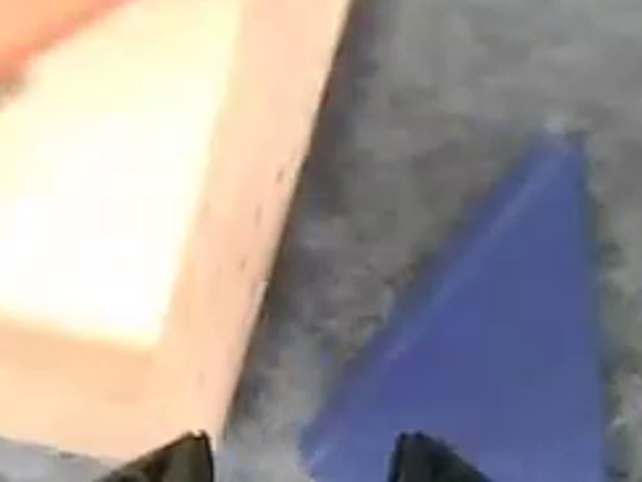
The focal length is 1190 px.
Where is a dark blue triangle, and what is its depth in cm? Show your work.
Location: (490, 348)
Endpoints: (340, 377), (600, 359)
Size in the image = sqrt((600 - 340)**2 + (377 - 359)**2) = 261 px
Actual size ~ 2.9 cm
Distance from the camera = focal length * actual size / size in the image = 1190 * 2.9 / 261 = 13.2 cm
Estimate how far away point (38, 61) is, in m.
0.12
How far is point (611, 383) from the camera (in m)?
0.14
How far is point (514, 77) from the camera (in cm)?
12.6
